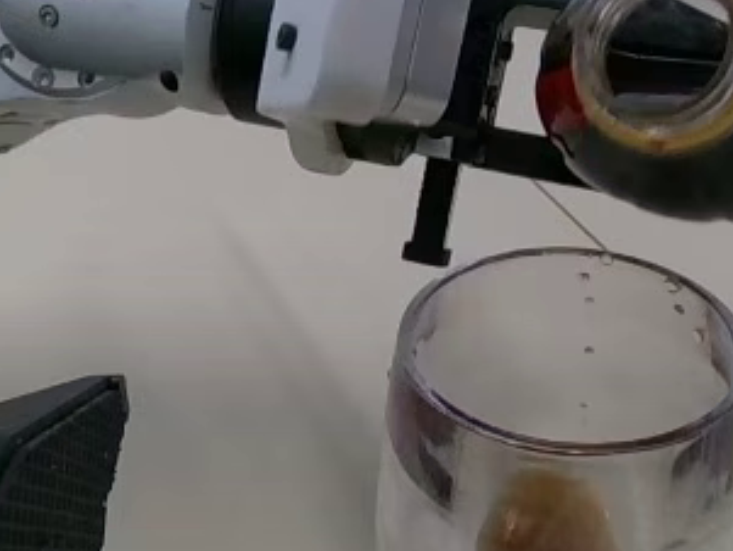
camera-to-spot at (315, 391) distance:
383 mm.
the spot at (105, 106) to the spot at (310, 425) dist:
165 mm.
the spot at (368, 86) distance from lens:
176 mm.
the spot at (378, 28) depth:
172 mm.
the spot at (310, 425) depth beyond the spot at (422, 242):
123 mm.
the spot at (305, 452) compared to the spot at (105, 106), nearer:
The spot at (105, 106).
